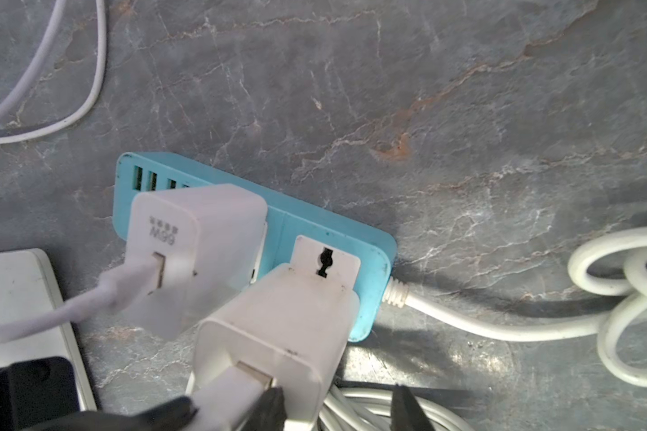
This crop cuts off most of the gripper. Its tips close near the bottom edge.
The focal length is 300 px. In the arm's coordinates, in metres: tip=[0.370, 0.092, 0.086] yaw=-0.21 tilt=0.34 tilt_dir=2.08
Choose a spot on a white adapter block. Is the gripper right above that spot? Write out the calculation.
White adapter block: pixel (199, 227)
Spot straight below the gripper: (359, 328)
Error right in the image ≈ -0.049 m
Error up in the image ≈ 0.051 m
Image right, in the arm's axes = (cos(yaw), sin(yaw)) = (cos(-0.21), sin(-0.21)) = (0.978, -0.208)
Image up, in the arm's axes = (-sin(yaw), cos(yaw)) = (0.208, 0.978)
Move = error right * image right + error up * image up = -0.049 * (0.978, -0.208) + 0.051 * (0.208, 0.978) = (-0.037, 0.060) m
Goal = tip + move = (0.370, 0.092) + (-0.037, 0.060) = (0.333, 0.152) m
Distance to move = sqrt((-0.037)^2 + 0.060^2) = 0.070 m
Lined up (within 0.02 m)? 0.070 >= 0.02, so no
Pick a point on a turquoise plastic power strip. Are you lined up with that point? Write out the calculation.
Turquoise plastic power strip: pixel (151, 171)
Spot straight below the gripper: (359, 328)
Error right in the image ≈ -0.108 m
Error up in the image ≈ 0.067 m
Image right, in the arm's axes = (cos(yaw), sin(yaw)) = (cos(-0.21), sin(-0.21)) = (0.978, -0.208)
Image up, in the arm's axes = (-sin(yaw), cos(yaw)) = (0.208, 0.978)
Move = error right * image right + error up * image up = -0.108 * (0.978, -0.208) + 0.067 * (0.208, 0.978) = (-0.092, 0.088) m
Goal = tip + move = (0.370, 0.092) + (-0.092, 0.088) = (0.278, 0.180) m
Distance to move = sqrt((-0.092)^2 + 0.088^2) = 0.127 m
Lined up (within 0.02 m)? 0.127 >= 0.02, so no
